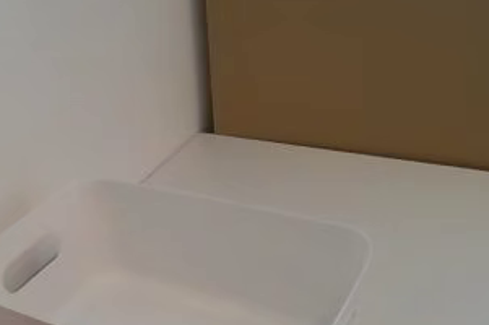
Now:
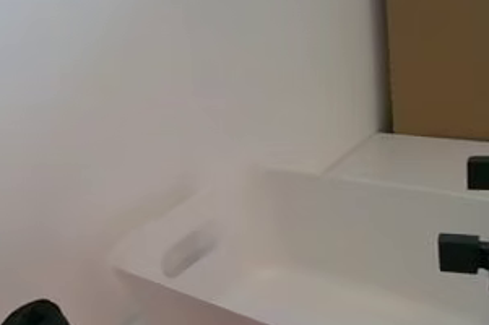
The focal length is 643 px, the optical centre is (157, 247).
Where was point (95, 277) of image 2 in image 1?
out of view
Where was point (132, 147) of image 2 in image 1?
out of view
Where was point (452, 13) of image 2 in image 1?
[267, 27]
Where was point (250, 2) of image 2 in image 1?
[83, 9]
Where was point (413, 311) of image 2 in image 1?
[243, 313]
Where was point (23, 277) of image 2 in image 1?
out of view
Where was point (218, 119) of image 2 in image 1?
[53, 126]
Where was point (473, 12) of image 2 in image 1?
[285, 27]
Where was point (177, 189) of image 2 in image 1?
[14, 198]
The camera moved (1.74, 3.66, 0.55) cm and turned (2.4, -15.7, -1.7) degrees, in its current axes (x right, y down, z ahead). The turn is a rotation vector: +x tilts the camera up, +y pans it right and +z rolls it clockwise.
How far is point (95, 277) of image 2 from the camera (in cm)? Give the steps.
Same point in image 1: out of view, so can't triangulate
Estimated depth ≈ 61.2 cm
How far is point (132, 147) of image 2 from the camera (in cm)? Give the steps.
Same point in image 1: out of view, so can't triangulate
Estimated depth ≈ 61.3 cm
